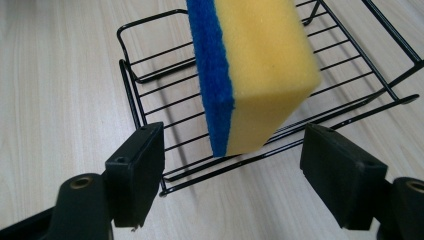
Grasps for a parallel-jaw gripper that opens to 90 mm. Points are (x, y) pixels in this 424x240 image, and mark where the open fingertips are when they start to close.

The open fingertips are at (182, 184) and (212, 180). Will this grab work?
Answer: No

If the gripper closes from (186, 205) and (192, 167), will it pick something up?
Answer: Yes

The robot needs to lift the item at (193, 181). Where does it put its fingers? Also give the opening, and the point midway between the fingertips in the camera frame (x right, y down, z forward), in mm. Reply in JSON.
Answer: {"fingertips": [[204, 158], [220, 192]], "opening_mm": 32, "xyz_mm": [1, 47, 186]}

